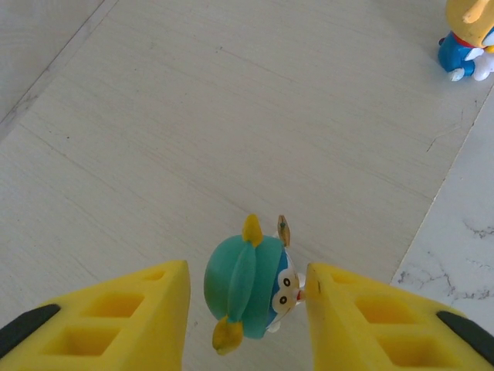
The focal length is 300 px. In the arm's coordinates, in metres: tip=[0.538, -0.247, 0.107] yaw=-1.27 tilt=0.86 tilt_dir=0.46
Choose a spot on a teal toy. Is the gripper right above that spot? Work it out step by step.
Teal toy: pixel (248, 287)
Where the gripper would land: (249, 278)
Error right in the image ≈ 0.003 m
Error up in the image ≈ -0.003 m
Image right, in the arm's axes = (cos(yaw), sin(yaw)) = (cos(-1.27), sin(-1.27)) = (0.296, -0.955)
Image up, in the arm's axes = (-sin(yaw), cos(yaw)) = (0.955, 0.296)
Move = error right × image right + error up × image up = 0.003 × (0.296, -0.955) + (-0.003) × (0.955, 0.296) = (-0.002, -0.004) m
Goal = tip + move = (0.538, -0.247) + (-0.002, -0.004) = (0.536, -0.251) m
Distance to move = √((-0.002)² + (-0.004)²) = 0.004 m
Lined up (within 0.02 m)? 0.004 < 0.02, so yes
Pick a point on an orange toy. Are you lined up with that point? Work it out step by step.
Orange toy: pixel (465, 35)
Where the gripper would land: (249, 278)
Error right in the image ≈ 0.077 m
Error up in the image ≈ 0.082 m
Image right, in the arm's axes = (cos(yaw), sin(yaw)) = (cos(-1.27), sin(-1.27)) = (0.296, -0.955)
Image up, in the arm's axes = (-sin(yaw), cos(yaw)) = (0.955, 0.296)
Move = error right × image right + error up × image up = 0.077 × (0.296, -0.955) + 0.082 × (0.955, 0.296) = (0.101, -0.049) m
Goal = tip + move = (0.538, -0.247) + (0.101, -0.049) = (0.639, -0.296) m
Distance to move = √(0.101² + (-0.049)²) = 0.112 m
Lined up (within 0.02 m)? 0.112 ≥ 0.02, so no
